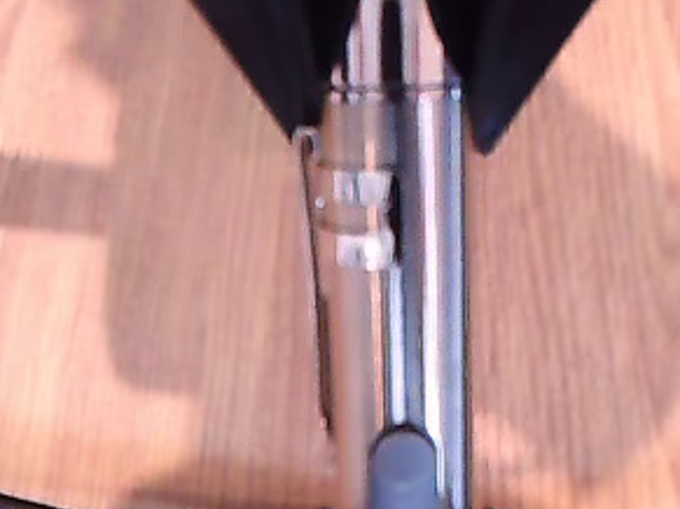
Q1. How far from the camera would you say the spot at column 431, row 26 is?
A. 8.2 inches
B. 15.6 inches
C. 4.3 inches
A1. C

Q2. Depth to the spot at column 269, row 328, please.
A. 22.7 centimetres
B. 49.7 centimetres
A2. A

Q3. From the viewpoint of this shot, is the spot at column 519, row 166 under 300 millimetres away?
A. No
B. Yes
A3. B

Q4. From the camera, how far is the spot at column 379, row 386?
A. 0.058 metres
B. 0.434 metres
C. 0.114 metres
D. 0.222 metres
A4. C

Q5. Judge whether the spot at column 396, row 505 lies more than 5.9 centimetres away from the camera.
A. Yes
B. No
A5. A

